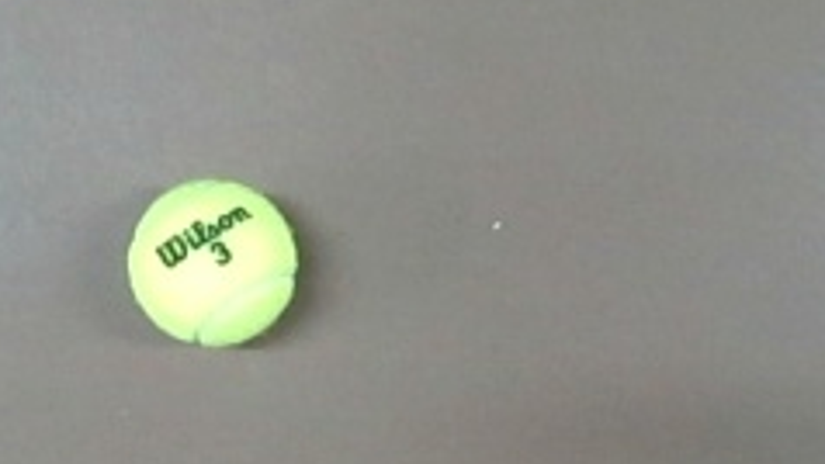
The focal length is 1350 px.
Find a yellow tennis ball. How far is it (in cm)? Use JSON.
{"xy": [209, 251], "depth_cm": 53.0}
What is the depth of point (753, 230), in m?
0.592
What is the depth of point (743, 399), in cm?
59.6
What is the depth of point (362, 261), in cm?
59.1
